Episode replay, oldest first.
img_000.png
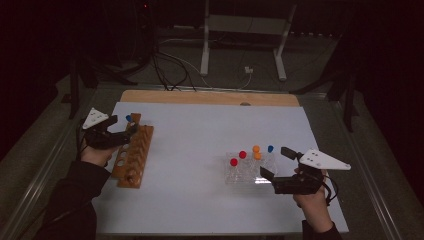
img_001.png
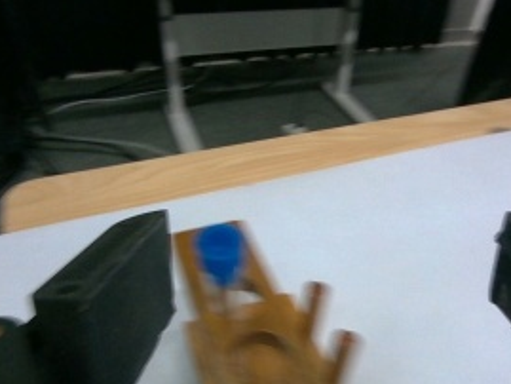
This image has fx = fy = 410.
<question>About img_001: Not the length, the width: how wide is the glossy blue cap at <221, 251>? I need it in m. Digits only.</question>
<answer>0.016</answer>
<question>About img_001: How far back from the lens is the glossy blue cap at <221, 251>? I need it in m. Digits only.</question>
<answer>0.141</answer>
